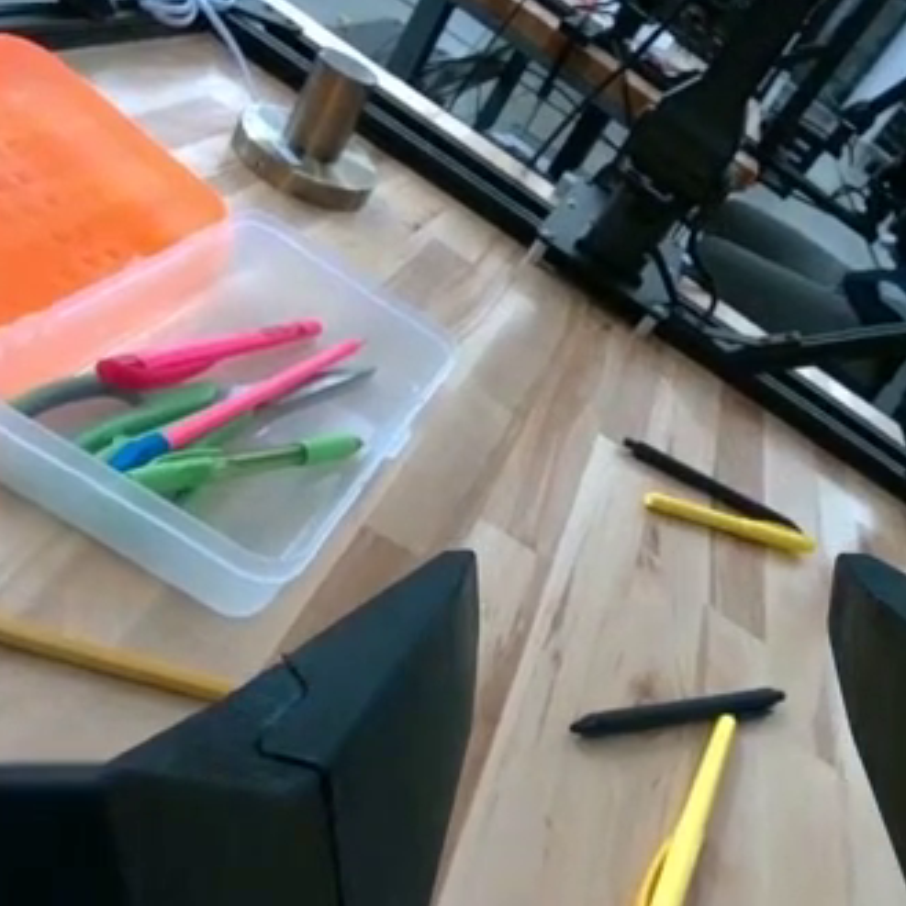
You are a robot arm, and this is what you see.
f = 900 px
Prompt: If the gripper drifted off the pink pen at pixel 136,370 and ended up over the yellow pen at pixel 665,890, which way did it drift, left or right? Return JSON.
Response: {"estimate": "right"}

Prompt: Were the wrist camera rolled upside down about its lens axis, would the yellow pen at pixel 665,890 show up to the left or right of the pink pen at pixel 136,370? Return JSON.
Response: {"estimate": "left"}

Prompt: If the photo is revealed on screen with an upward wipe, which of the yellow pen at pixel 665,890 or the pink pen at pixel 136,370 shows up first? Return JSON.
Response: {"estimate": "the yellow pen"}

